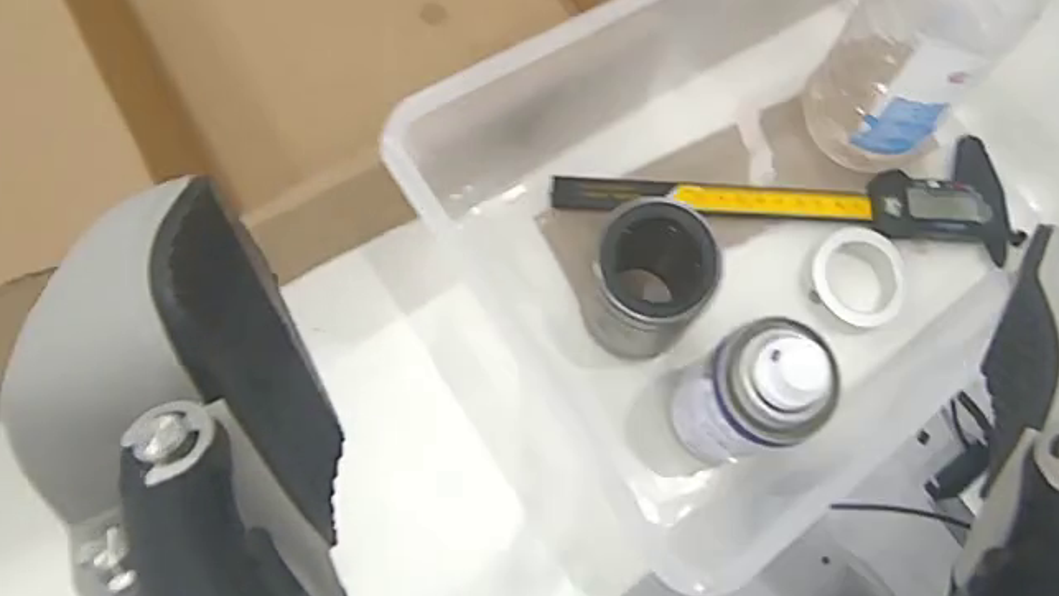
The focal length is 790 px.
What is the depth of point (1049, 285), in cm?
10.8
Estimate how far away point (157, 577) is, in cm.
7.3
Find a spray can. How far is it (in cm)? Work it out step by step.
Position in the image: (760, 392)
Endpoints: (725, 337), (780, 448)
Apparent size = sqrt((780 - 725)^2 + (448 - 337)^2) = 124 px
Actual size: about 4.0 cm
Distance from the camera = focal length * actual size / apparent size = 790 * 4.0 / 124 = 25.5 cm
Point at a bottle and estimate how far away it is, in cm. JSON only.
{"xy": [929, 25], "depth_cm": 30.5}
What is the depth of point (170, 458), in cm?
8.3
